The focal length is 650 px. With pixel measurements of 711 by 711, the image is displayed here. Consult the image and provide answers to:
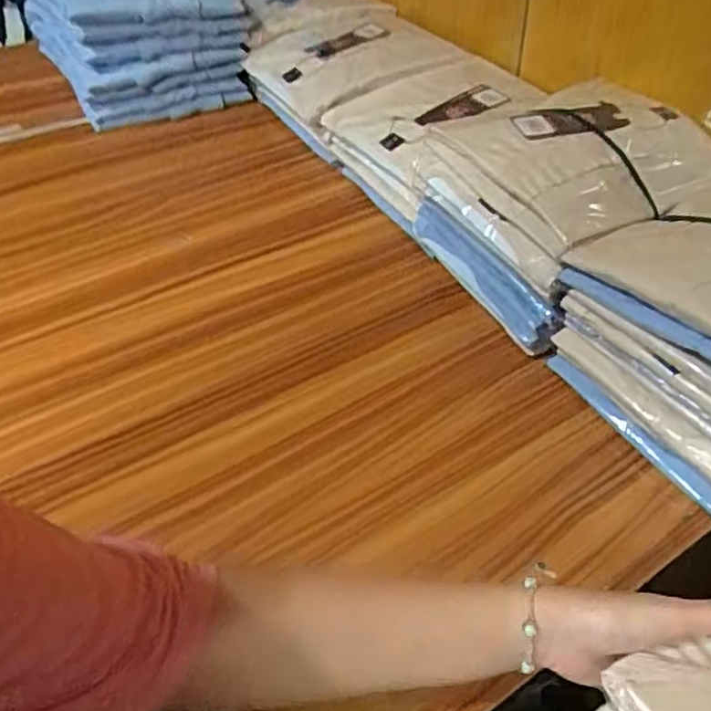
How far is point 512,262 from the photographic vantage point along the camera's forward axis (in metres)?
0.612

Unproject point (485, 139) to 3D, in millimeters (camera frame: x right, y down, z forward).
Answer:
(124, -202, 620)

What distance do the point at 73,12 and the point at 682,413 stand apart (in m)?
0.844

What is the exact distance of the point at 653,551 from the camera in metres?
0.482

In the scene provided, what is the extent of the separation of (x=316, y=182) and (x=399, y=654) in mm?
659

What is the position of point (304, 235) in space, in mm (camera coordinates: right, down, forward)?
(-55, -140, 812)

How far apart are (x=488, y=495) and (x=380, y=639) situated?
211mm

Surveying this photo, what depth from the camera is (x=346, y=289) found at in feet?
2.427

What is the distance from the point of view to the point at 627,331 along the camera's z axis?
1.669 ft

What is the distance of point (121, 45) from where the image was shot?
90.6 cm

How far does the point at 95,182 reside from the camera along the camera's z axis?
901 millimetres

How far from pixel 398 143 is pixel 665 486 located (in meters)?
0.504

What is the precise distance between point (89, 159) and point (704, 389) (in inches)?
32.18

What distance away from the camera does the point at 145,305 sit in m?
0.736

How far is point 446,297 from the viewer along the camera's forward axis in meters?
0.715

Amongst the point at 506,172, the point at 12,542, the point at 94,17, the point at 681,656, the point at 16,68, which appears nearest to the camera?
the point at 12,542

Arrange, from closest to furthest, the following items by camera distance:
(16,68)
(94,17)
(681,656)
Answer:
1. (681,656)
2. (94,17)
3. (16,68)

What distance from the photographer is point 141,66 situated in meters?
0.918

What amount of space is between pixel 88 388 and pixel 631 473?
49.9 centimetres

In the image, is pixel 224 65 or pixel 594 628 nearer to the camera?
pixel 594 628

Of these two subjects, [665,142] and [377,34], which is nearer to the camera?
[665,142]

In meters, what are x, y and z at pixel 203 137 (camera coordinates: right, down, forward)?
(-0.202, -0.301, 0.989)

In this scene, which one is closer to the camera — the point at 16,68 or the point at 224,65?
the point at 224,65
